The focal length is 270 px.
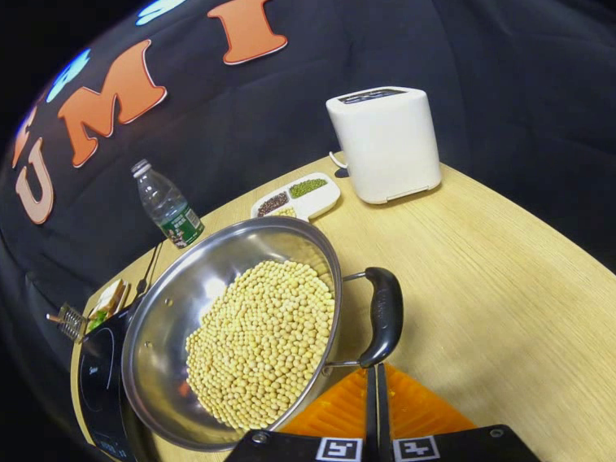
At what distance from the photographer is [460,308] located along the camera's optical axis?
0.175 m

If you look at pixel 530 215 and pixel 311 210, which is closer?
pixel 530 215

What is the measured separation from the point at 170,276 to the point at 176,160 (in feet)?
1.470

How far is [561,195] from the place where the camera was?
427mm

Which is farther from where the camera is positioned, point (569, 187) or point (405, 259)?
point (569, 187)

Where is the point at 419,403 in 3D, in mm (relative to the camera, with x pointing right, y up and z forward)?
(43, -84, 80)

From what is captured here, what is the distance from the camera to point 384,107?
254 millimetres

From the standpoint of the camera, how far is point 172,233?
361 millimetres

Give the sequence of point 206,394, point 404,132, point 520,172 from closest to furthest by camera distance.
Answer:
point 206,394
point 404,132
point 520,172

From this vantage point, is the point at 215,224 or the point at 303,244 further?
the point at 215,224

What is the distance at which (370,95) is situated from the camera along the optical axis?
1.171ft

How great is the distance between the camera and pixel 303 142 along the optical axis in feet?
2.129

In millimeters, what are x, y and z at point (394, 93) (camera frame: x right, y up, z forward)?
(107, 227, 309)

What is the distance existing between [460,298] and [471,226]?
107mm

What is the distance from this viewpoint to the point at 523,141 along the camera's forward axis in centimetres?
46.9

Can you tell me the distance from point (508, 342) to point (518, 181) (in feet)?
2.165

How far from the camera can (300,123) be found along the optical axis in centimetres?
62.2

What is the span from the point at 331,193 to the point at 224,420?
363 mm

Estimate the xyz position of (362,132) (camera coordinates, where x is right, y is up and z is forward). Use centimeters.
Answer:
(5.6, 13.0, 27.6)

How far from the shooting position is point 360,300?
229mm

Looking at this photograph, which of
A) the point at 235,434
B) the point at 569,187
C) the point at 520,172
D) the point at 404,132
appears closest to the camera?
the point at 235,434

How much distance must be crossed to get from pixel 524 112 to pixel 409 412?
2.422 ft
